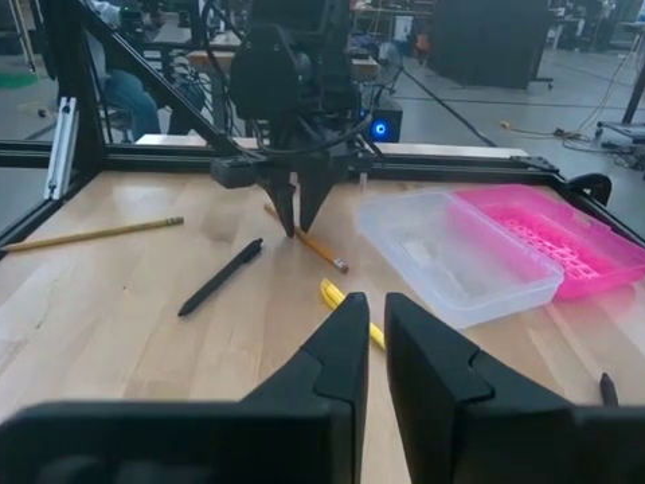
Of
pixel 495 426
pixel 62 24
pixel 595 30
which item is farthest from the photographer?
pixel 595 30

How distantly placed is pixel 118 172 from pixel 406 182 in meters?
0.439

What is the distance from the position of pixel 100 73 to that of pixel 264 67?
36.6 centimetres

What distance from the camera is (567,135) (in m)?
3.829

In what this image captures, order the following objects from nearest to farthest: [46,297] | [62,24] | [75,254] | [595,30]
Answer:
[46,297] < [75,254] < [62,24] < [595,30]

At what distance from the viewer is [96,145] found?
0.648 meters

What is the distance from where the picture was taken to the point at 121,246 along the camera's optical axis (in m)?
0.484

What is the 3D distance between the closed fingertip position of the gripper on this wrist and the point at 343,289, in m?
0.325

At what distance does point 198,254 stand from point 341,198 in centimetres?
23.0

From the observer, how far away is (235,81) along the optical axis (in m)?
0.383

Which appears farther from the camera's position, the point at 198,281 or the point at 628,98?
the point at 628,98

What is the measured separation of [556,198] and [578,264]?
0.654 feet

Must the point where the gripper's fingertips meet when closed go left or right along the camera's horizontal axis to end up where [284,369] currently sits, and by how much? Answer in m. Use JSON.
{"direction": "left", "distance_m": 0.020}

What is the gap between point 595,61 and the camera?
192.08 inches

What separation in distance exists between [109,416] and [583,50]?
20.219ft

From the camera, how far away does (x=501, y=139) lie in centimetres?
363.5

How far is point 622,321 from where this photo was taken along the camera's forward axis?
39.9cm

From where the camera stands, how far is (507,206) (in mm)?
603

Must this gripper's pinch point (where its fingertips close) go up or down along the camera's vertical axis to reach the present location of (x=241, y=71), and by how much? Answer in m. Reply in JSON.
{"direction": "up", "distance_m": 0.165}

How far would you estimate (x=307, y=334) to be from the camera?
374mm

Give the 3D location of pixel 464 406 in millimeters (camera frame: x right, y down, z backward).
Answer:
(19, 22, -58)

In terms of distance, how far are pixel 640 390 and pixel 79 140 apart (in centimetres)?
71.9

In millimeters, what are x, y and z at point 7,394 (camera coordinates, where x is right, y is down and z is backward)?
(-220, 106, -310)

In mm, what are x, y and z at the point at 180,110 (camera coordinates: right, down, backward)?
(-203, -188, -629)

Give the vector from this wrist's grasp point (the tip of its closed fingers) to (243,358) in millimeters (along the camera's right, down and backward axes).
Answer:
(-76, 74, -238)

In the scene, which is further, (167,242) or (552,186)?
(552,186)
